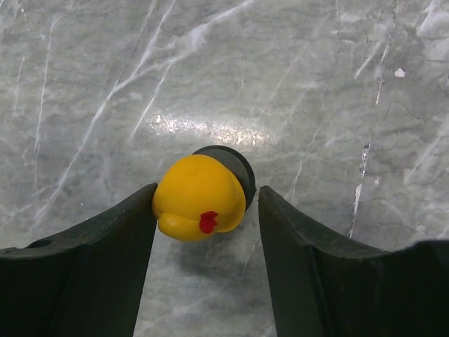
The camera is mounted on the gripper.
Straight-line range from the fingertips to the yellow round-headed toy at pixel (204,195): 3 cm.
